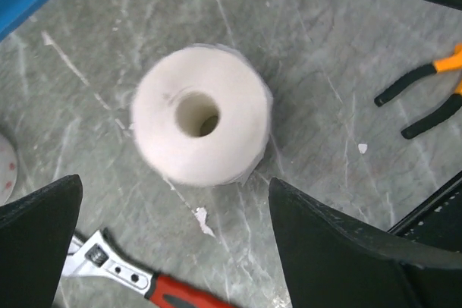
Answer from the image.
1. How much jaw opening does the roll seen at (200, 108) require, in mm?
112 millimeters
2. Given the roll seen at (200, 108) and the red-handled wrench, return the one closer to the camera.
the roll
